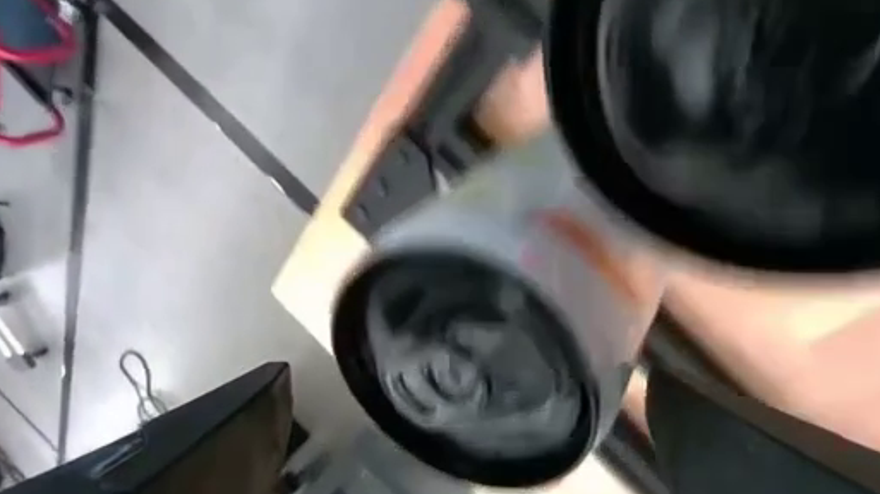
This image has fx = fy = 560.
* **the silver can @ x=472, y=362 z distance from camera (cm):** 11.2
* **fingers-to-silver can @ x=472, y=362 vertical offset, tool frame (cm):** up 0.5
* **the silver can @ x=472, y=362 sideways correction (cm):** right 0.2
